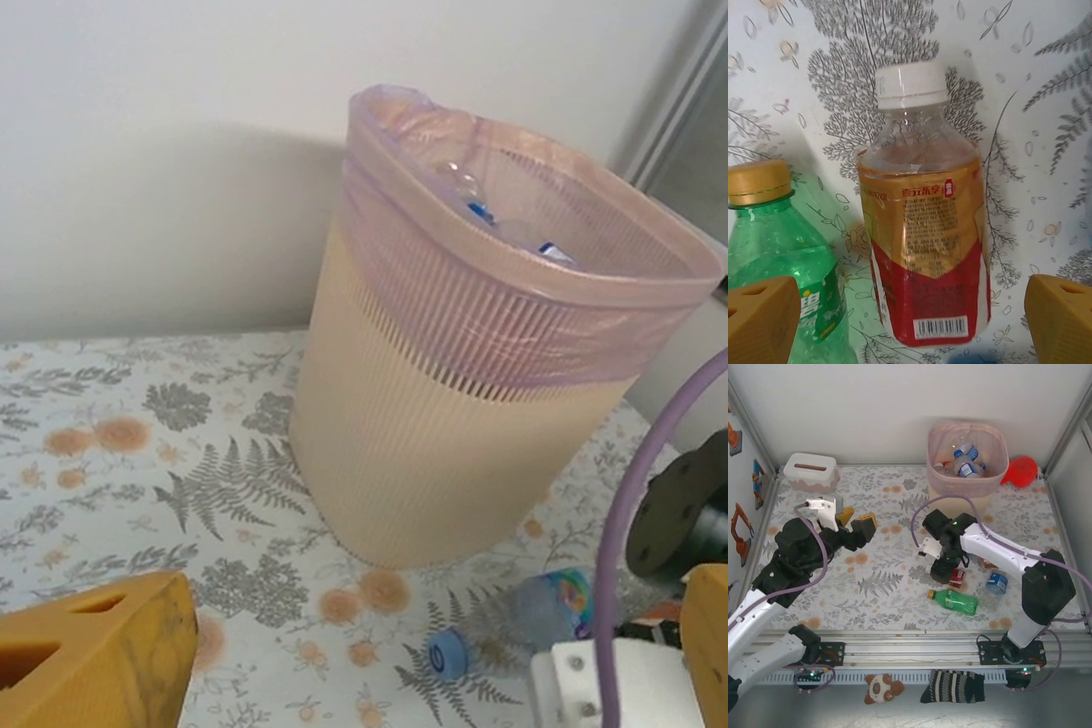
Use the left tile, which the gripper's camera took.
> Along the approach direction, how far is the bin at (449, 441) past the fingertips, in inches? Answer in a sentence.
To be level with the bin at (449, 441), the gripper must still advance 12 in.
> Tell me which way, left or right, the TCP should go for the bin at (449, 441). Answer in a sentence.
Measured against the claw, the bin at (449, 441) lies right.
